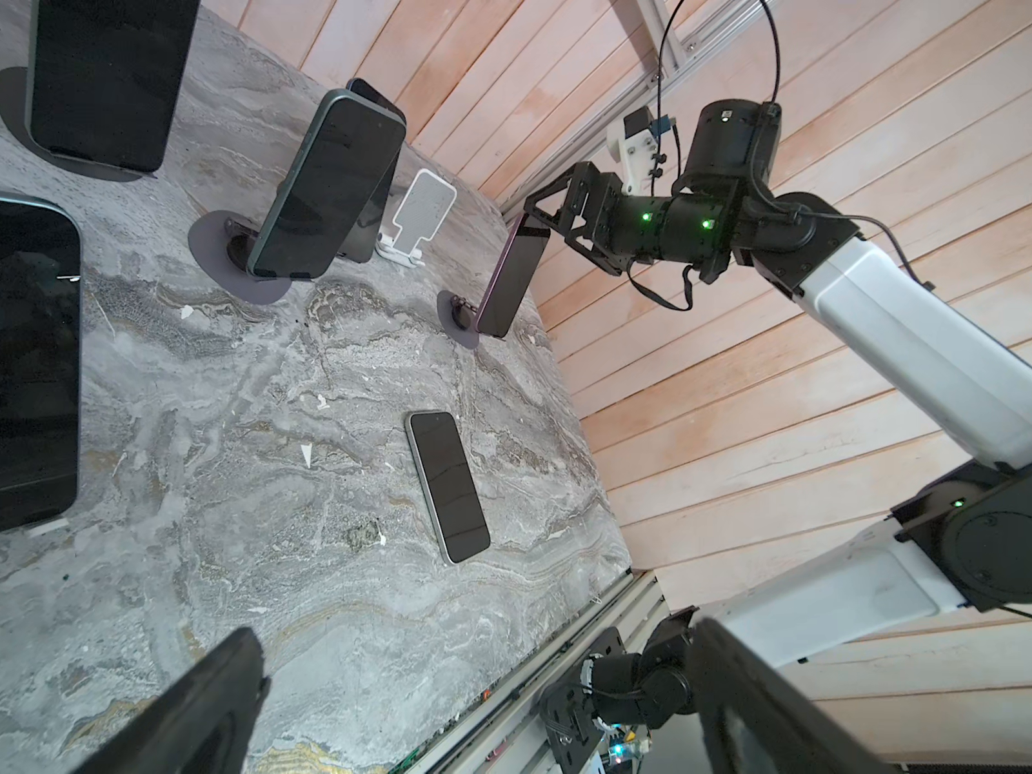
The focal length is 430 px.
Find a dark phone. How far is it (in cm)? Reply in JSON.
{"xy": [355, 135], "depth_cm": 29.1}
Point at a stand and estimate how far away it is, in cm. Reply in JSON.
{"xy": [11, 79], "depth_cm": 29.6}
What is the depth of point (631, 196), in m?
0.44
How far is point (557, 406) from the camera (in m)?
0.74
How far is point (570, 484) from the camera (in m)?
0.67
